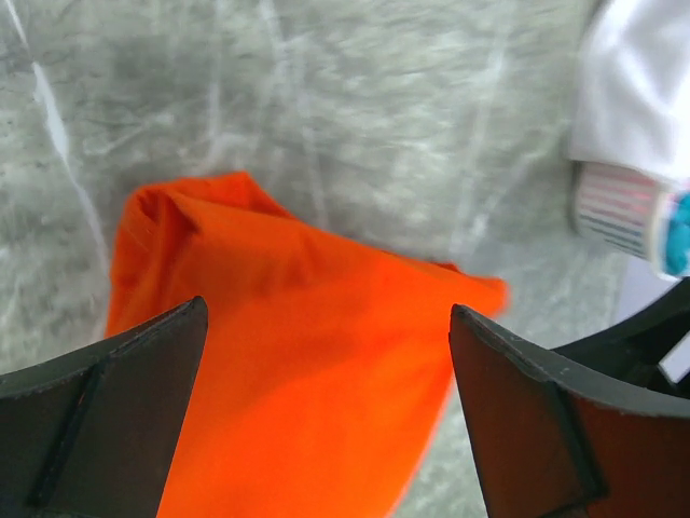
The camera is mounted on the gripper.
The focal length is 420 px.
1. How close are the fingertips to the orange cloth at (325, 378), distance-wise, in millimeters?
98mm in a straight line.
